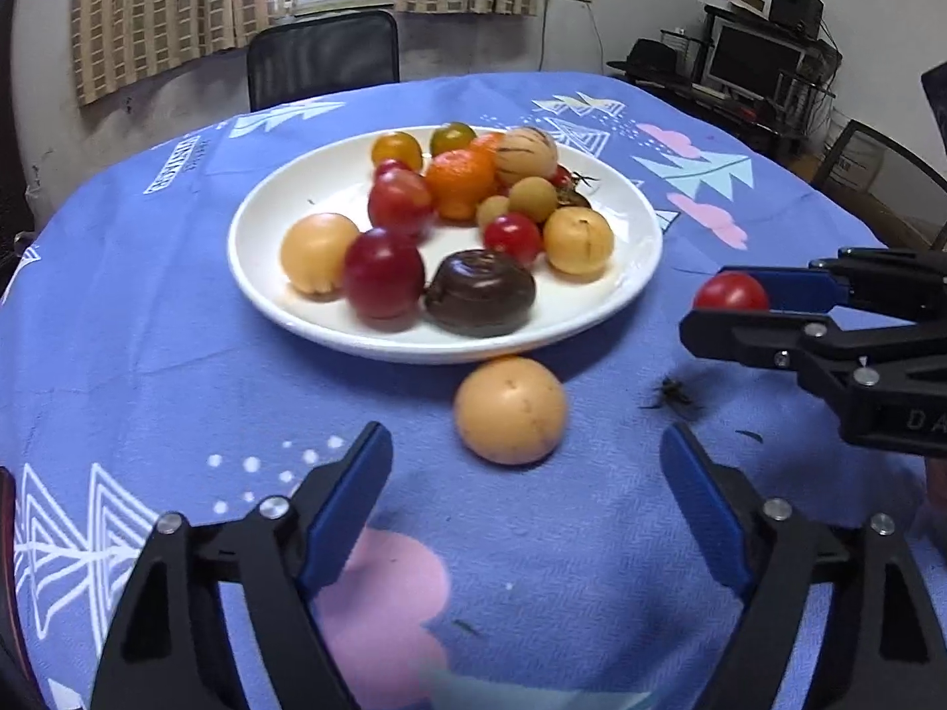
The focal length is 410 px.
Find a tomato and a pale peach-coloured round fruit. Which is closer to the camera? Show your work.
Tomato: at (512, 235), depth ~ 20.3 cm
Pale peach-coloured round fruit: at (317, 243), depth ~ 17.4 cm
Depths: 17.4 < 20.3
Answer: pale peach-coloured round fruit
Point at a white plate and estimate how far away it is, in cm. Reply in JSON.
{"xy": [331, 177], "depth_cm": 26.8}
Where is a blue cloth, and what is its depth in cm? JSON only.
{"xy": [549, 612], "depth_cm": 10.6}
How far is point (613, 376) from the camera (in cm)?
18.2
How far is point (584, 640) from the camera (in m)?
0.098
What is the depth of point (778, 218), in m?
0.327
